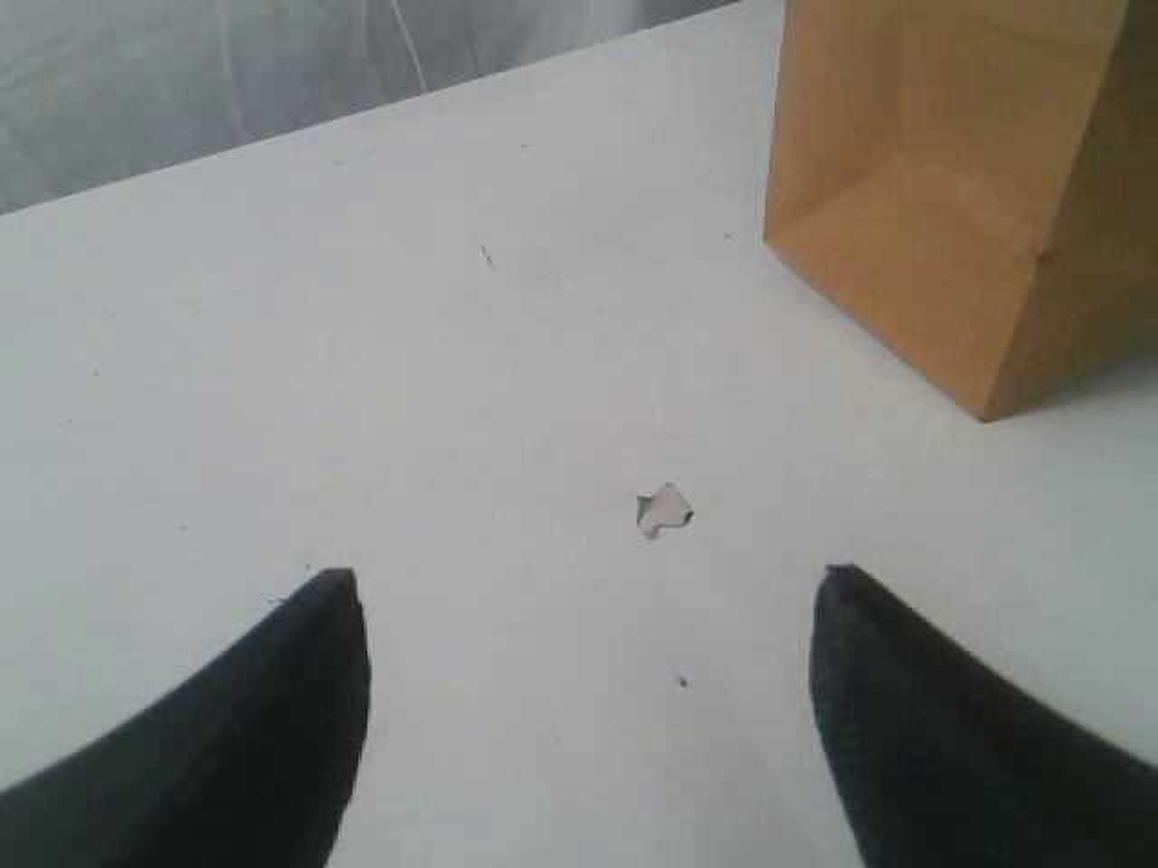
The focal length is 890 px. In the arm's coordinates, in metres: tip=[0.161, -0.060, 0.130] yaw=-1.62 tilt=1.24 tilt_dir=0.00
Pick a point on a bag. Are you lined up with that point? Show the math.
Bag: at (959, 201)
Going straight down, the gripper lands: below the image
Error right in the image ≈ 0.117 m
Error up in the image ≈ 0.191 m
Image right, in the arm's axes = (cos(yaw), sin(yaw)) = (cos(-1.62), sin(-1.62)) = (-0.049, -0.999)
Image up, in the arm's axes = (-sin(yaw), cos(yaw)) = (0.999, -0.049)
Move = error right × image right + error up × image up = 0.117 × (-0.049, -0.999) + 0.191 × (0.999, -0.049) = (0.185, -0.126) m
Target = tip + move = (0.161, -0.060) + (0.185, -0.126) = (0.346, -0.186) m
Length of the move = √(0.185² + (-0.126)²) = 0.224 m
Lined up (within 0.02 m)? 0.224 ≥ 0.02, so no
